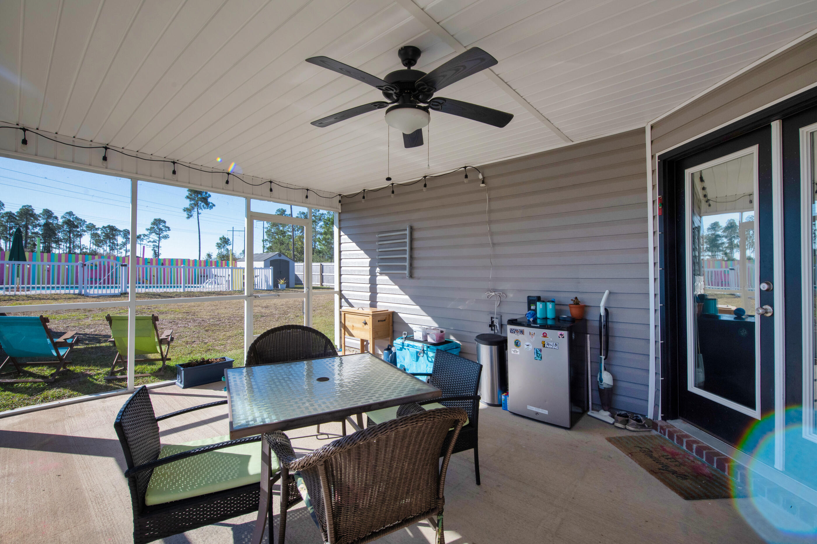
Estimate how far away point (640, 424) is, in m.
2.772
